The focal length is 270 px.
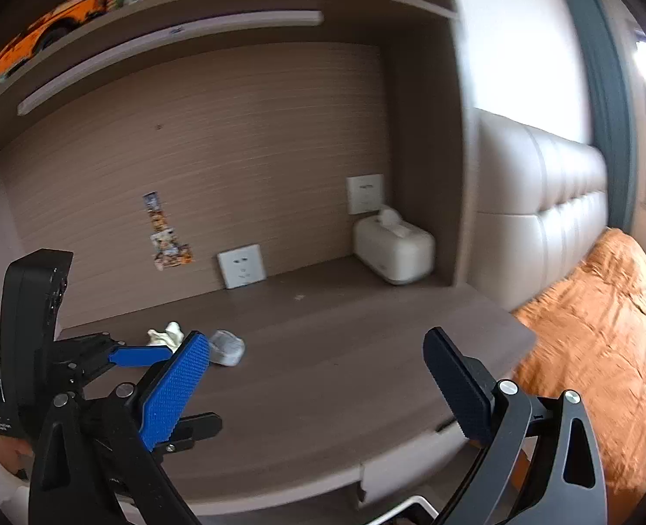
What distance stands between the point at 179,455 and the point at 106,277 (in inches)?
16.74

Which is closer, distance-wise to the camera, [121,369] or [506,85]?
[121,369]

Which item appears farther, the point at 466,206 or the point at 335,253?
the point at 335,253

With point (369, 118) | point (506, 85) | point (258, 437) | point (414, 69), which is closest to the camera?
point (258, 437)

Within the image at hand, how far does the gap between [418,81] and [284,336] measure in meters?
0.51

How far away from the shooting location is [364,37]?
0.38 meters

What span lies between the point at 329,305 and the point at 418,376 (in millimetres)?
212

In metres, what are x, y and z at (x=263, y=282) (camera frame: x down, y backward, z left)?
(0.044, -0.563, 0.127)

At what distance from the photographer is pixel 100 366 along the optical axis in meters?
0.14

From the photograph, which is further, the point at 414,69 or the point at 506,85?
the point at 506,85

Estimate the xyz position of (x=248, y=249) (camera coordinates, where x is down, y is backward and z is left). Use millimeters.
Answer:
(-28, -532, 153)

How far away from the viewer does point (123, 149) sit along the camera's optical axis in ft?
1.19

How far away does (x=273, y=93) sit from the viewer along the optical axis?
0.43 m

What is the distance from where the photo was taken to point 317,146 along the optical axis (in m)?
0.50

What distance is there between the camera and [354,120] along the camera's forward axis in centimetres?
50.1

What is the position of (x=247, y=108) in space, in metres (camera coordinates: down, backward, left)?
(-0.286, -0.423, 0.138)

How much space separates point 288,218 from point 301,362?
11.81 inches

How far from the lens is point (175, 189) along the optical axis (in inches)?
17.21

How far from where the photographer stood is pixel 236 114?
0.42m

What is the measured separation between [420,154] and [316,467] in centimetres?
52.5

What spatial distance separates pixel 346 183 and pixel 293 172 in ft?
0.39

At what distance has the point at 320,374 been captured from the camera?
337 mm

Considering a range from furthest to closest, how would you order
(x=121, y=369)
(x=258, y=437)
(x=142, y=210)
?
(x=142, y=210) → (x=121, y=369) → (x=258, y=437)
